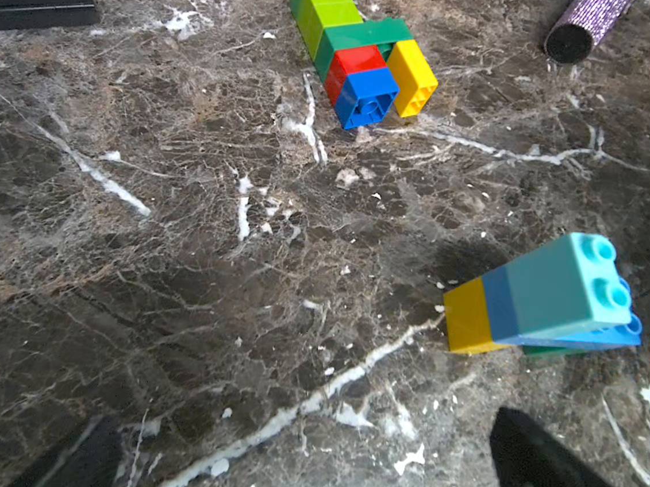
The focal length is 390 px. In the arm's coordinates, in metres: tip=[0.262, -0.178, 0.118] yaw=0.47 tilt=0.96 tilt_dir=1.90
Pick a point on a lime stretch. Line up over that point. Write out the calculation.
Lime stretch: pixel (333, 7)
Spot straight below the gripper: (256, 425)
Gap right in the image: about 0.039 m
Gap up in the image: about 0.243 m
Image right, in the arm's axes = (cos(yaw), sin(yaw)) = (cos(0.47), sin(0.47)) = (0.892, 0.453)
Image up, in the arm's axes = (-sin(yaw), cos(yaw)) = (-0.453, 0.892)
Move = gap right * image right + gap up * image up = 0.039 * (0.892, 0.453) + 0.243 * (-0.453, 0.892) = (-0.075, 0.234) m
Target = tip + move = (0.262, -0.178) + (-0.075, 0.234) = (0.187, 0.056) m
Length of the move = sqrt((-0.075)^2 + 0.234^2) = 0.246 m
Already lined up (within 0.02 m)? 0.246 >= 0.02, so no
